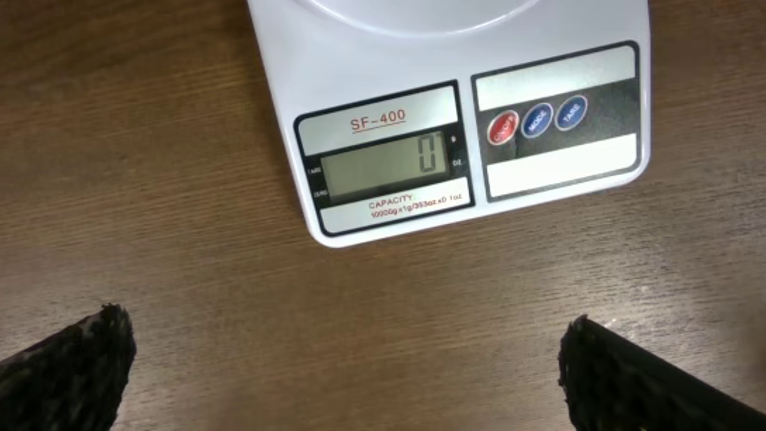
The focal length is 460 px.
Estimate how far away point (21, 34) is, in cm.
20.0
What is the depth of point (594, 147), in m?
0.194
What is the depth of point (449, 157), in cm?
19.4
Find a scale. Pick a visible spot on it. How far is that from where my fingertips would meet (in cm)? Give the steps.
Where the fingertips would meet: at (351, 340), depth ≈ 9.5 cm
Scale: at (454, 34), depth ≈ 17.6 cm
Ahead = object depth - fingertip depth = 17.6 - 9.5 = 8.1 cm
Right of the fingertips ≈ 3.9 cm
Down from the fingertips ≈ -8.9 cm
Total distance = √(ahead² + right² + down²) = √(8.1² + 3.9² + (-8.9)²) = 12.7 cm
